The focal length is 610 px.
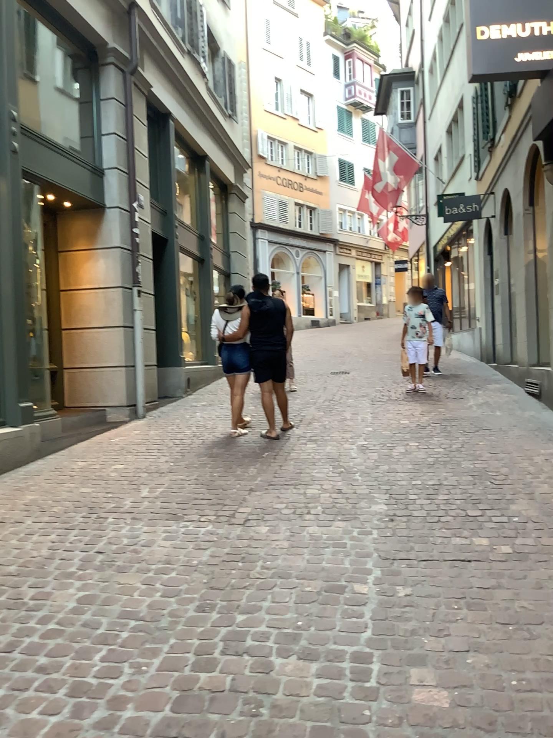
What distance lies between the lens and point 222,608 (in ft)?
8.73

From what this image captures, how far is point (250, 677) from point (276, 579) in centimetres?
78

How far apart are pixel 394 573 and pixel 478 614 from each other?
0.50 metres

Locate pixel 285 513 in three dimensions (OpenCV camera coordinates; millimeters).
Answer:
(62, 962, 3877)

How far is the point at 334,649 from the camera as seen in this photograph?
90.5 inches

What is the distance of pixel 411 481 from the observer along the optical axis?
4.39 m

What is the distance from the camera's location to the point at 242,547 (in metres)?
3.34

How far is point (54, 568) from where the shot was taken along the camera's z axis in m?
3.17

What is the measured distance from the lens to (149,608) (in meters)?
2.70

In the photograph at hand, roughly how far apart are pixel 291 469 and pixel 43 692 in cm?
290

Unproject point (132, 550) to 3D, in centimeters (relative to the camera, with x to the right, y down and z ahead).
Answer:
(-78, 104, 336)

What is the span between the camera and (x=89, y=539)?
3555mm

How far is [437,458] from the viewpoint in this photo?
4.92 metres

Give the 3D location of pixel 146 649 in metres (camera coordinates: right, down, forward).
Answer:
(-0.50, 1.11, 2.38)

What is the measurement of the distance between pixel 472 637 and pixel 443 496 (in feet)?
5.73

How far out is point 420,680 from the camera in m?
2.08
